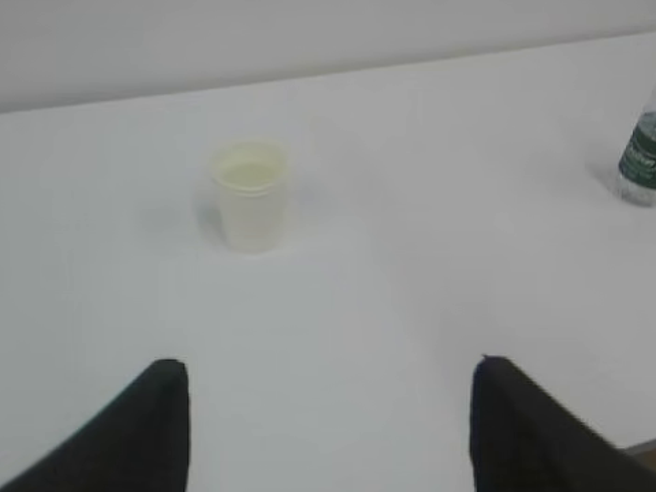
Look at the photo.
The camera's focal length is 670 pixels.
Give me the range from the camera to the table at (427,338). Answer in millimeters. 554 millimeters.
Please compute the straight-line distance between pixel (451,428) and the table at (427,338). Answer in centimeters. 8.3 centimeters.
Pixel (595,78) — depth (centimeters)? 87.7 centimeters.
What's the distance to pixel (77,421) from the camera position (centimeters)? 48.4 centimeters.
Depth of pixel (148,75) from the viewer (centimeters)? 81.3 centimeters.
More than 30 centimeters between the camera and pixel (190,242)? Yes.
